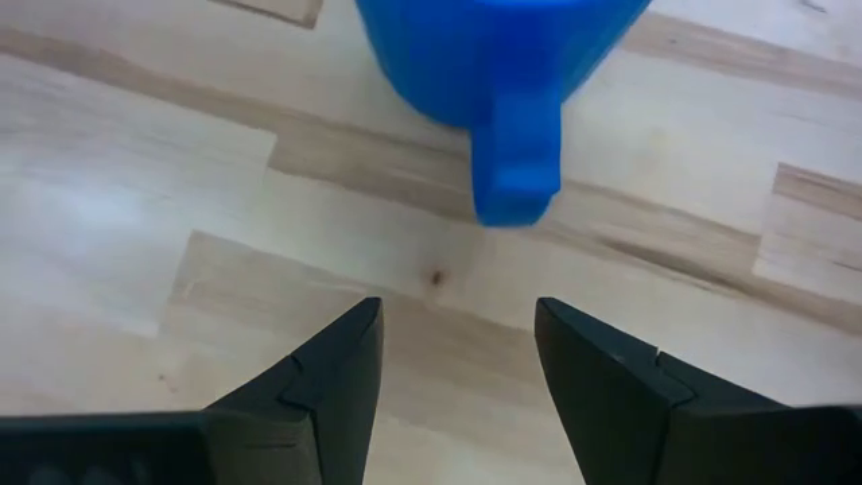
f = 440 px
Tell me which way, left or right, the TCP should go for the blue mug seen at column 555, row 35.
right
